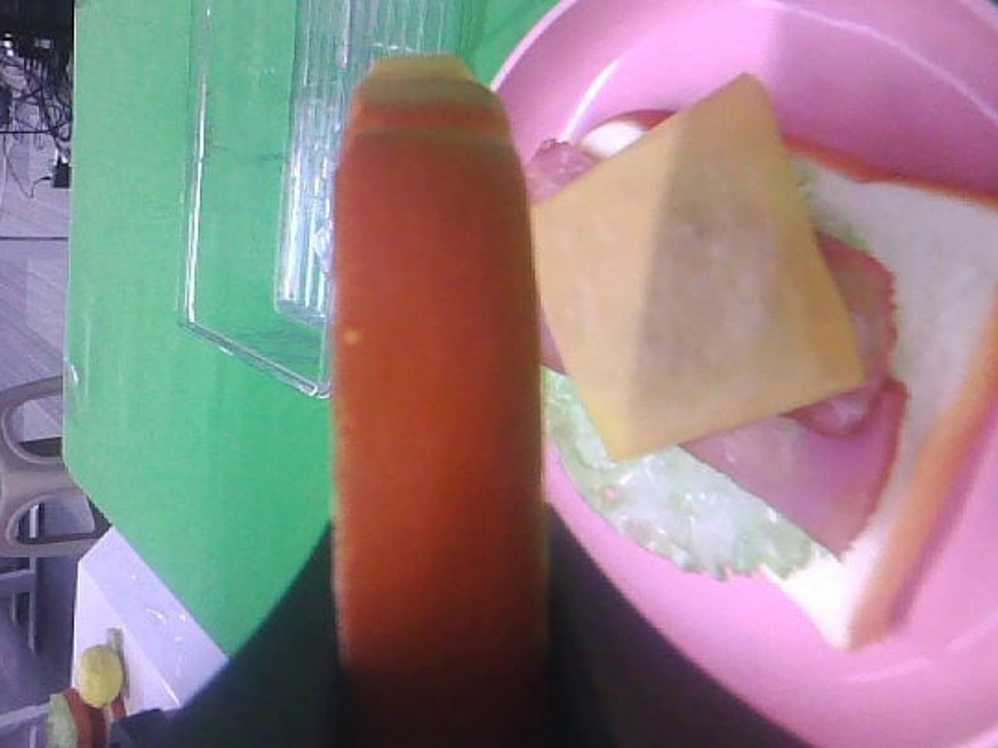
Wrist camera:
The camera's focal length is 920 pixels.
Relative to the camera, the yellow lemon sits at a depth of 121 centimetres.
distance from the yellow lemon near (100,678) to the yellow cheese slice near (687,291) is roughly 118 centimetres
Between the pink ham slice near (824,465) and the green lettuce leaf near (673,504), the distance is 5 centimetres.
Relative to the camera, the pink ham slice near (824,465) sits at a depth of 21 centimetres.
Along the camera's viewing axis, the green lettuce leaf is 25 centimetres out.
